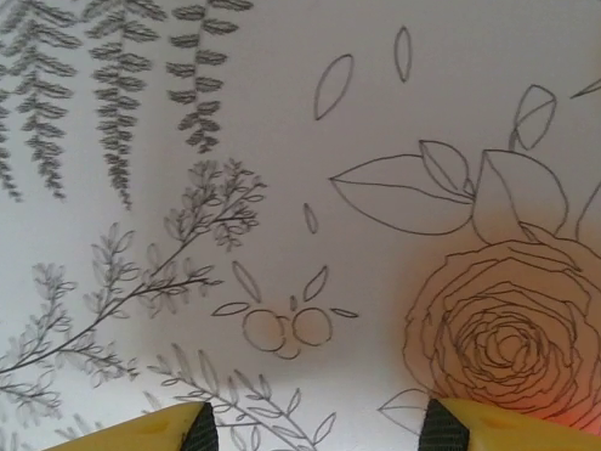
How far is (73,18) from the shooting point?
4.02 inches

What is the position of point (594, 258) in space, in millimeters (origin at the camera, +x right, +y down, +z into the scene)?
(49, 6, 77)

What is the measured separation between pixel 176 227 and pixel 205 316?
20 mm

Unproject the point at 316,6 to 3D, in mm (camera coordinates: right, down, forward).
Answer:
(3, -39, 86)

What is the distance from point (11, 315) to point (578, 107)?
132mm

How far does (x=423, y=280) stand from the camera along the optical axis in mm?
87

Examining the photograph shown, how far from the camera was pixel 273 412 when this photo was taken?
101mm

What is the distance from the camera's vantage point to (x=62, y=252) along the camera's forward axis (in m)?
0.11

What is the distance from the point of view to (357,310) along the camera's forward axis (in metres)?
0.09

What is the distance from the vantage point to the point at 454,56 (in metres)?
0.08

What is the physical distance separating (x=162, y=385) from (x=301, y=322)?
0.04 m

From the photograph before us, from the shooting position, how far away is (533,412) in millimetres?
84

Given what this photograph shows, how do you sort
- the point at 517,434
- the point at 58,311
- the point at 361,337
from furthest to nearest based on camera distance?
the point at 58,311, the point at 361,337, the point at 517,434

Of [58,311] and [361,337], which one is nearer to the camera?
[361,337]

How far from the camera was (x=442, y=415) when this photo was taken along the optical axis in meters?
0.09

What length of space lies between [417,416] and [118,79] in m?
0.09

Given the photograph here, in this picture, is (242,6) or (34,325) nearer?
(242,6)

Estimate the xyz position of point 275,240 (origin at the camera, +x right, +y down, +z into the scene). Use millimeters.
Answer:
(-5, 3, 95)

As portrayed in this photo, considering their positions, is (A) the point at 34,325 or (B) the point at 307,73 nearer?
(B) the point at 307,73

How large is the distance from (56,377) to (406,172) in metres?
0.10

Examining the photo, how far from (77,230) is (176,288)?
2.8cm

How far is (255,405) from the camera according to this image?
0.10 metres

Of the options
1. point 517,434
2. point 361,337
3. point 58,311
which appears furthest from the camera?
point 58,311
